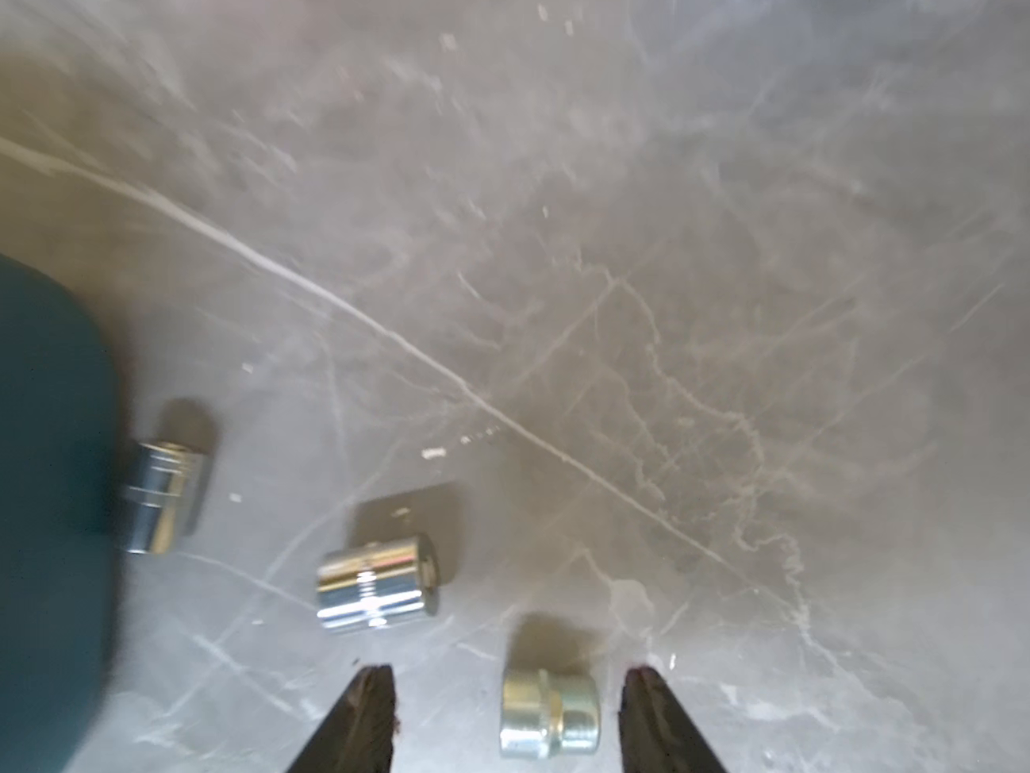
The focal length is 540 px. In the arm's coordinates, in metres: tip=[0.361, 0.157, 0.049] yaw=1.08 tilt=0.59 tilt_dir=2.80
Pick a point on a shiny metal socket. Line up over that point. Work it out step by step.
Shiny metal socket: pixel (552, 717)
Going straight down, the gripper lands at: (512, 619)
Offset right in the image ≈ 0.010 m
Offset up in the image ≈ -0.019 m
Image right, in the arm's axes = (cos(yaw), sin(yaw)) = (cos(1.08), sin(1.08)) = (0.471, 0.882)
Image up, in the arm's axes = (-sin(yaw), cos(yaw)) = (-0.882, 0.471)
Move = offset right * image right + offset up * image up = 0.010 * (0.471, 0.882) + (-0.019) * (-0.882, 0.471) = (0.021, 0.000) m
Goal = tip + move = (0.361, 0.157) + (0.021, 0.000) = (0.382, 0.157) m
Distance to move = sqrt(0.021^2 + 0.000^2) = 0.021 m
Lined up before moving (within 0.02 m)? 0.021 >= 0.02, so no
